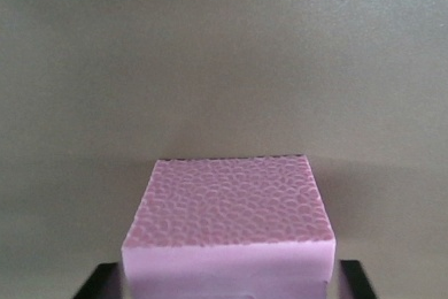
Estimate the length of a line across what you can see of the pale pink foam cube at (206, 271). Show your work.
Actual size ≈ 5.7 cm
Opposite edges: (125, 271), (331, 271)
Apparent size = 331 − 125 = 206 px
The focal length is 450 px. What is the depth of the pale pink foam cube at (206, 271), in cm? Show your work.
Distance from the camera = focal length × actual size ÷ apparent size = 450 × 5.7 ÷ 206 = 12.5 cm
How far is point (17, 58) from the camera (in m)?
0.16
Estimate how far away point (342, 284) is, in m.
0.14
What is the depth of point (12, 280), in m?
0.19
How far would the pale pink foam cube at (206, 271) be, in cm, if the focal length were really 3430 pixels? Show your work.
Distance from the camera = focal length × actual size ÷ apparent size = 3430 × 5.7 ÷ 206 = 94.9 cm
